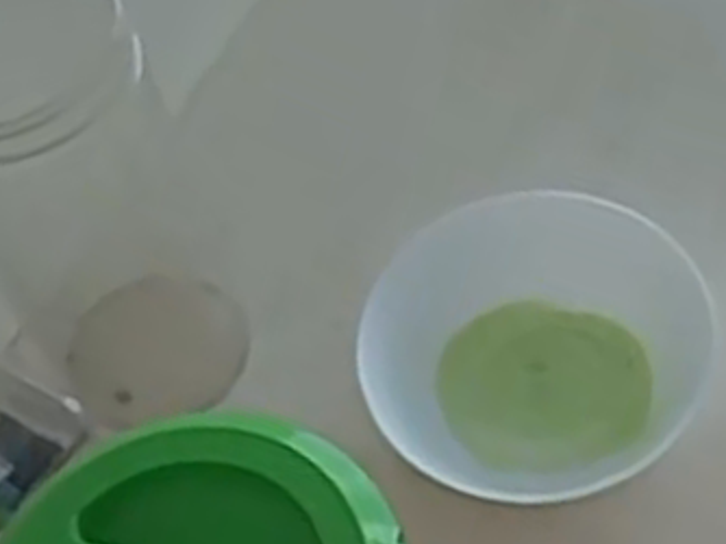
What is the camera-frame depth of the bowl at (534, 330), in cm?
64.4
